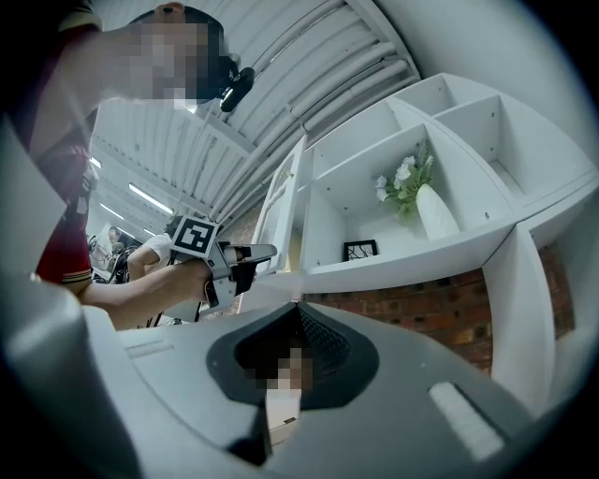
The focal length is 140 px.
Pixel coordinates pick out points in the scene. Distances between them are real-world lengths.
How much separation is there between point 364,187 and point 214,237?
0.465 m

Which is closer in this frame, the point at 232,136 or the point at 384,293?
the point at 384,293

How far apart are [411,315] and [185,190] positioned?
3.565 m

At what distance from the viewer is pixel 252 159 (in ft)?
4.408

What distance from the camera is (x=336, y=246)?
464mm

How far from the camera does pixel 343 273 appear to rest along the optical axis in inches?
10.66

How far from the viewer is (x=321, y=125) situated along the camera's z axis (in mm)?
1009

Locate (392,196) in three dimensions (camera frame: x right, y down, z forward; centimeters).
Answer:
(26.1, -11.3, 35.2)

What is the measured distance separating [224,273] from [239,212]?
7.595ft

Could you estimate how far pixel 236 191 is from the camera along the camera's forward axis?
1819 mm

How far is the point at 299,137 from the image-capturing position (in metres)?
1.107

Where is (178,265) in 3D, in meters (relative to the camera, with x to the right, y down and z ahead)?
(-0.197, 0.046, 0.184)

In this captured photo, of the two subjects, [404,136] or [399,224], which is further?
[399,224]

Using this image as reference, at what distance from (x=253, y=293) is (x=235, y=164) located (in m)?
1.999

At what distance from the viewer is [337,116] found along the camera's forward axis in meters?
0.920

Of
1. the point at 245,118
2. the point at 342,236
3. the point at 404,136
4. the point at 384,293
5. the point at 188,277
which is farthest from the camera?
the point at 245,118

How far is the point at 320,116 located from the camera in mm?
922

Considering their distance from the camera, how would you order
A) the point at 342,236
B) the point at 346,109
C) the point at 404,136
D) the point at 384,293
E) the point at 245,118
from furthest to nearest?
1. the point at 245,118
2. the point at 346,109
3. the point at 342,236
4. the point at 384,293
5. the point at 404,136

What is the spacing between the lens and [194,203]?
255.2 cm

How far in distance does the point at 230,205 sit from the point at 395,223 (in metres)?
2.183

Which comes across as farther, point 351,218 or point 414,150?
point 351,218

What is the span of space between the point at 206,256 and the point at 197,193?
122.65 inches

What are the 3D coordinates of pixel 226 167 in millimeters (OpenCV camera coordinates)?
(-1139, -1054, 1891)
